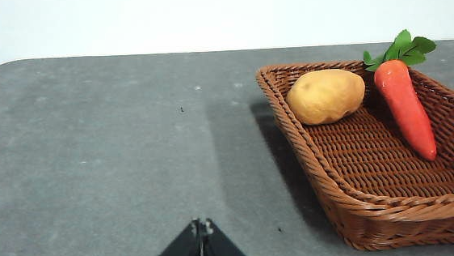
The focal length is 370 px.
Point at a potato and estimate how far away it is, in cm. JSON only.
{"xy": [323, 96], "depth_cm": 39.9}
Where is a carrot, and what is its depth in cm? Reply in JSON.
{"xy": [393, 83], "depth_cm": 41.0}
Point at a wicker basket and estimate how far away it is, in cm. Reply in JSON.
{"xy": [384, 197], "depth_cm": 23.1}
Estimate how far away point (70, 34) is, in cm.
69.6
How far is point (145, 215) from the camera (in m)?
0.32
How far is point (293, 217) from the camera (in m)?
0.32
